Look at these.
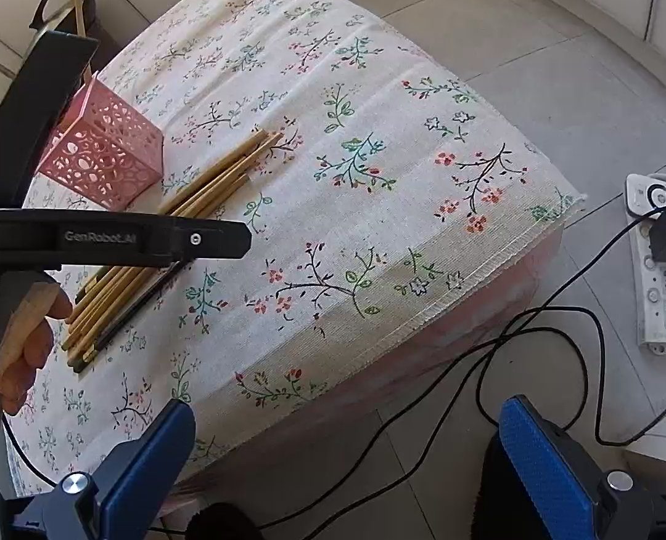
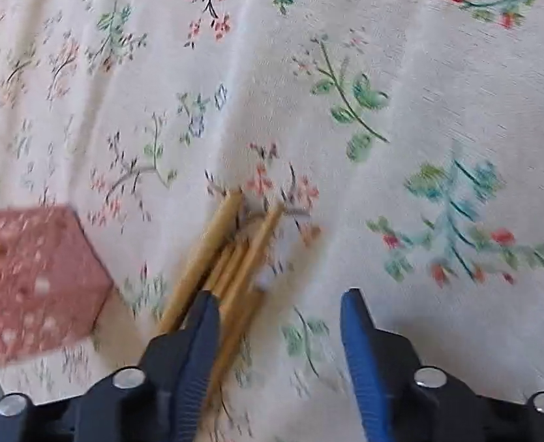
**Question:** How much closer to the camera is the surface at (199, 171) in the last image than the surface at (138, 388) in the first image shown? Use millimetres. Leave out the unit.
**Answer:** 71

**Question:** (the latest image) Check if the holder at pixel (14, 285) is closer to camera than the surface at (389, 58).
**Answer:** no

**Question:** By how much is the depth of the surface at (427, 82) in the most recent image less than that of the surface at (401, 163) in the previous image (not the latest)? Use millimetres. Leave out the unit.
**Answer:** 102

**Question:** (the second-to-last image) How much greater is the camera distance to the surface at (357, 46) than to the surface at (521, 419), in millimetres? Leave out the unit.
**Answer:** 173

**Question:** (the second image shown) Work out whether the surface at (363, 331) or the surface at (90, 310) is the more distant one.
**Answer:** surface at (90, 310)

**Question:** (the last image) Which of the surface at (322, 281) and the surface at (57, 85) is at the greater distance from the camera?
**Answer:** surface at (57, 85)

